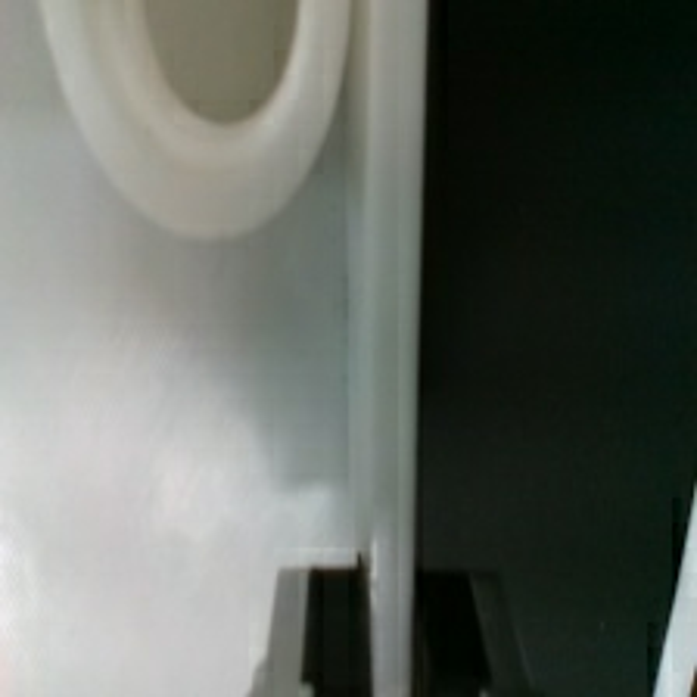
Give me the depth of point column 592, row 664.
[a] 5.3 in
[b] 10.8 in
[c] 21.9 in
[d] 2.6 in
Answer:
a
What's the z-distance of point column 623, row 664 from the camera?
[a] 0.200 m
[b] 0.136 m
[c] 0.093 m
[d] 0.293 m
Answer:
b
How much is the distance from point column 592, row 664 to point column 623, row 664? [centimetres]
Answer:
1.0 cm
